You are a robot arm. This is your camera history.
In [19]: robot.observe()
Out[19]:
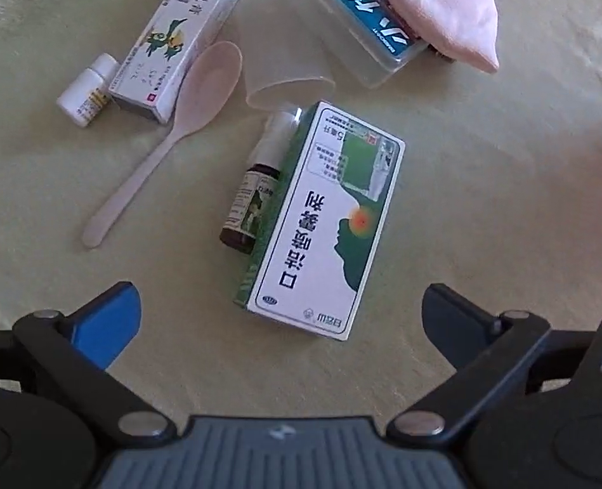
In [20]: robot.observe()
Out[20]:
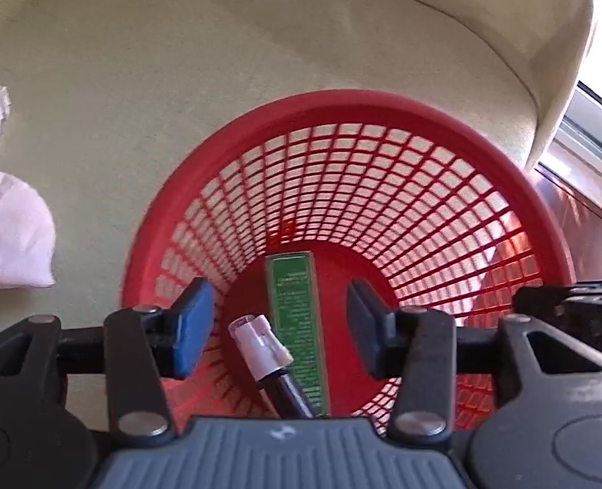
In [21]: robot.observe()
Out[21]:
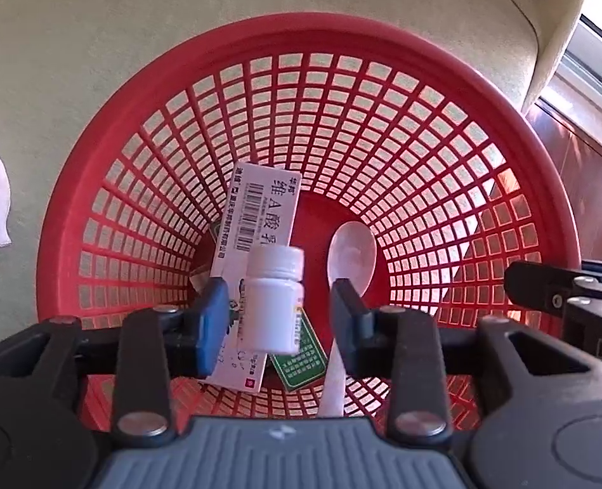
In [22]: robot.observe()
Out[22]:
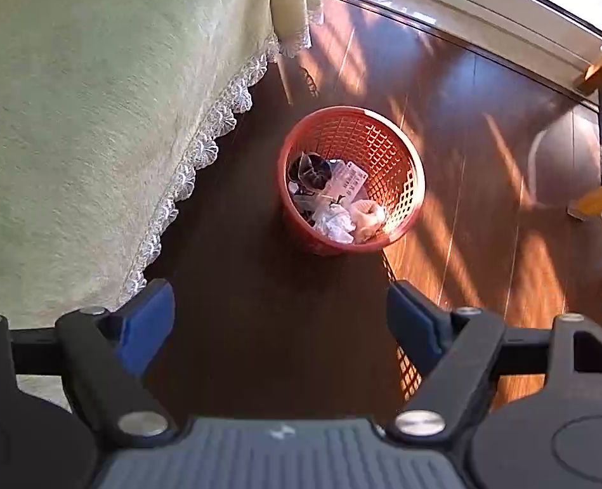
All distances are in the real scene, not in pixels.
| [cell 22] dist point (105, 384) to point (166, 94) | 0.42 meters. |
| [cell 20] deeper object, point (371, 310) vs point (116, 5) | Point (116, 5). |
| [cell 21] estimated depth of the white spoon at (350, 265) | 0.34 meters. |
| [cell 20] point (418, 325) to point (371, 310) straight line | 0.02 meters. |
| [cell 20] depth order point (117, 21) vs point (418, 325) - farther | Point (117, 21). |
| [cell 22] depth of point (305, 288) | 0.77 meters. |
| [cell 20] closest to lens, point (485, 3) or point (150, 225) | Point (150, 225). |
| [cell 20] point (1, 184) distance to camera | 0.30 meters. |
